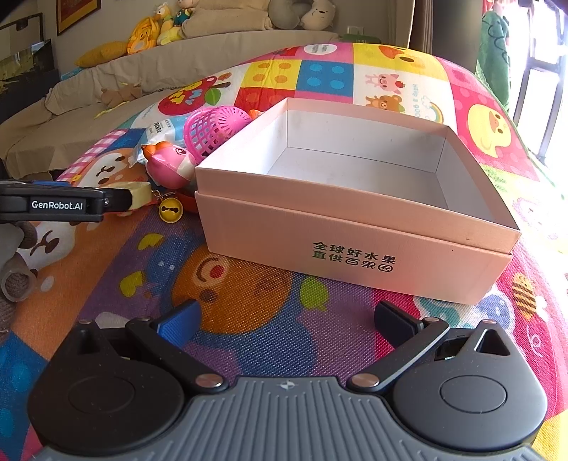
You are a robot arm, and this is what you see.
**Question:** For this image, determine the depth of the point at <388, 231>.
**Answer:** 0.133 meters

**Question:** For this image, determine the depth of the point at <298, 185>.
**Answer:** 0.133 meters

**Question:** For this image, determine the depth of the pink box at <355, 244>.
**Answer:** 0.144 meters

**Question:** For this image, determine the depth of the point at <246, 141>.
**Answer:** 0.202 meters

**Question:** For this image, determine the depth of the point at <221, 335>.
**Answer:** 0.141 meters

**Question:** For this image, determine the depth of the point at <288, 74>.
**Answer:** 0.415 meters

